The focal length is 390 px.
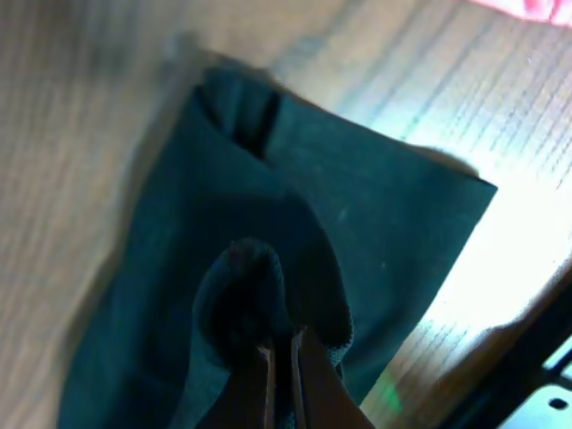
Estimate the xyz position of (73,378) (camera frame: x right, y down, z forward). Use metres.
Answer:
(-0.116, 0.089, 0.208)

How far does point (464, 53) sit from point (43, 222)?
195 millimetres

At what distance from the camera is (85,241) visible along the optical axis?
0.178 metres

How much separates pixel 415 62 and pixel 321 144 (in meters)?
0.050

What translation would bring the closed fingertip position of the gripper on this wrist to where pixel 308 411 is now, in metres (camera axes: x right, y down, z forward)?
(0.005, -0.005, -0.037)

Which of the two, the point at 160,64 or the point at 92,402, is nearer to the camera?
the point at 160,64

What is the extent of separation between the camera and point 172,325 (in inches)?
7.32

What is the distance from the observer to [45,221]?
17.3cm

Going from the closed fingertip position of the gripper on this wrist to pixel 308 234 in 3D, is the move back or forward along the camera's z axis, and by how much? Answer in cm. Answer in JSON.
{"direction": "forward", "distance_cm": 7.6}

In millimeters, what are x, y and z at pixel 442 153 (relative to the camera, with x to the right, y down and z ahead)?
(69, -27, 170)

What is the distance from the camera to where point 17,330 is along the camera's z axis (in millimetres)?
195

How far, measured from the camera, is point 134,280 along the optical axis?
18.2 cm

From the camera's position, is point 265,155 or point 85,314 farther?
point 85,314

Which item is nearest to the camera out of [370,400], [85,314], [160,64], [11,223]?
[160,64]

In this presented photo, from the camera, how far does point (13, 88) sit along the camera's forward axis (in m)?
0.151

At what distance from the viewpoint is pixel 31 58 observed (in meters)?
0.147

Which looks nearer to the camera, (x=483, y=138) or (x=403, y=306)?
(x=483, y=138)

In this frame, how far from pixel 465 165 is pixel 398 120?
38 millimetres

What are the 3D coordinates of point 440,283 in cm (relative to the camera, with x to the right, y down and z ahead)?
(7.4, 3.3, 18.6)

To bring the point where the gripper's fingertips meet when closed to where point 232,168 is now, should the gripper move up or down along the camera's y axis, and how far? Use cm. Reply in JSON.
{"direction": "up", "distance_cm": 5.4}

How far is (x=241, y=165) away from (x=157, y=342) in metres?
0.100

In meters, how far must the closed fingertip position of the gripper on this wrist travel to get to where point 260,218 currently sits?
0.081

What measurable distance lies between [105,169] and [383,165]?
12.0cm

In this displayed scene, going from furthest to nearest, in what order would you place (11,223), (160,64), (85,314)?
1. (85,314)
2. (11,223)
3. (160,64)

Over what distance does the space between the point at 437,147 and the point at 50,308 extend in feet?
0.657

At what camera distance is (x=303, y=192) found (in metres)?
0.168

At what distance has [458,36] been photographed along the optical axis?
0.499 ft
